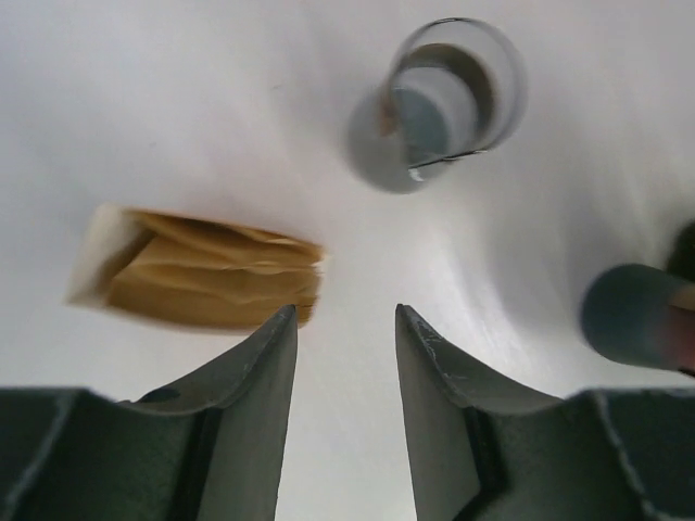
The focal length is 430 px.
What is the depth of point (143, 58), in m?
0.318
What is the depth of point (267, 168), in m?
0.336
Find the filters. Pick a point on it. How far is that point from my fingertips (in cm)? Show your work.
Where the fingertips would meet: at (346, 314), depth ≈ 14.9 cm
Filters: at (206, 272), depth ≈ 23.9 cm
Forward = object depth − fingertip depth = 23.9 − 14.9 = 9.0 cm
Right of the fingertips ≈ -8.0 cm
Down from the fingertips ≈ -1.3 cm
Straight-line distance = √(forward² + right² + down²) = √(9.0² + (-8.0)² + (-1.3)²) = 12.1 cm
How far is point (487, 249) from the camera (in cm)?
36.3
